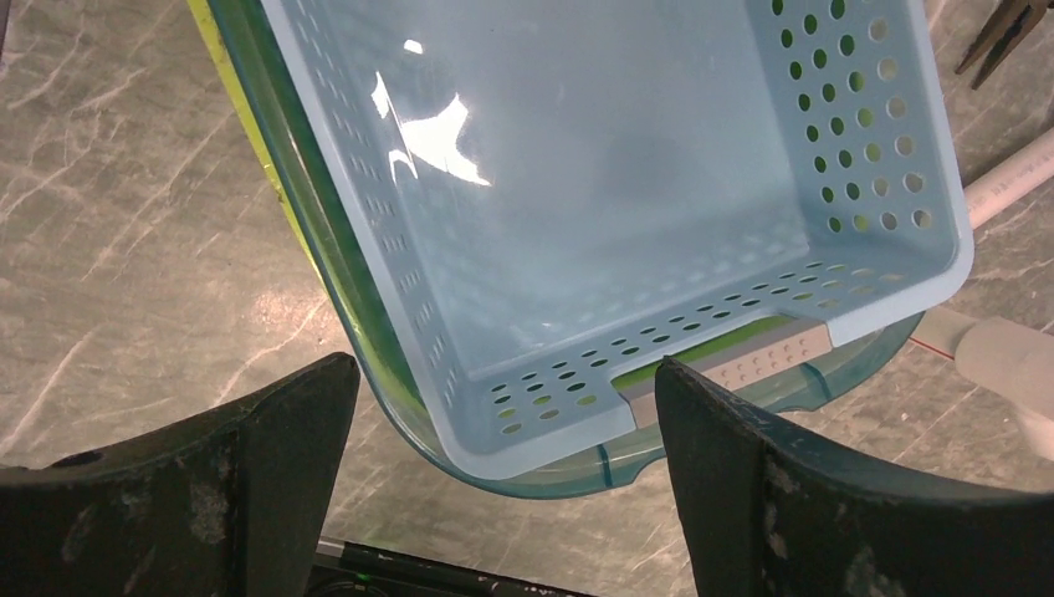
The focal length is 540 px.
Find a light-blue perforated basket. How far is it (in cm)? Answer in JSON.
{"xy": [638, 174], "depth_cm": 26.3}
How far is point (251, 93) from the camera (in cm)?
18.0
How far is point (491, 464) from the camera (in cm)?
18.2
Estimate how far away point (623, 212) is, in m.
0.26
